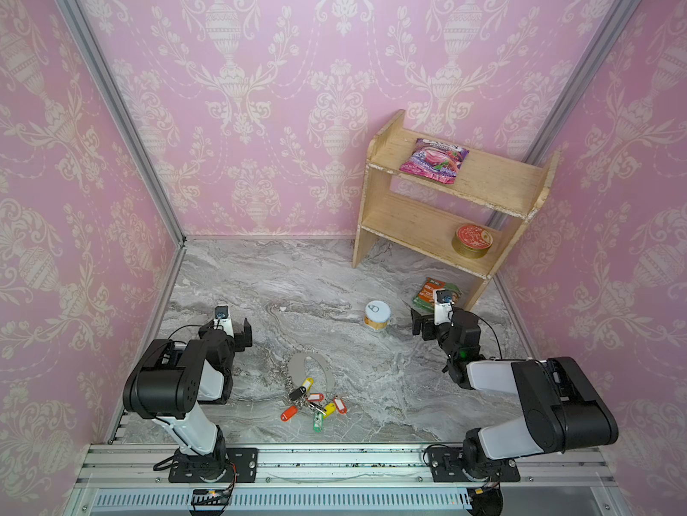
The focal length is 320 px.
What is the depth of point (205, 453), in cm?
62.8
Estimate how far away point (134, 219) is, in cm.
98.5
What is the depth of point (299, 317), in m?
1.009
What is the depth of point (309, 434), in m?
0.796
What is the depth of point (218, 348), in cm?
72.5
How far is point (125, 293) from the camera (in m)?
0.937
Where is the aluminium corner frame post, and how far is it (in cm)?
(117, 101), 85.7 cm
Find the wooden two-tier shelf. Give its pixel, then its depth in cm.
(472, 245), 86.6 cm
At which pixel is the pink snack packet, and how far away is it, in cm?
(440, 162), 75.8 cm
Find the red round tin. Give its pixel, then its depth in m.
(469, 241), 0.876 m
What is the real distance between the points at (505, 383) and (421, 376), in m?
0.340
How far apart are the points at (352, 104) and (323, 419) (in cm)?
85.1
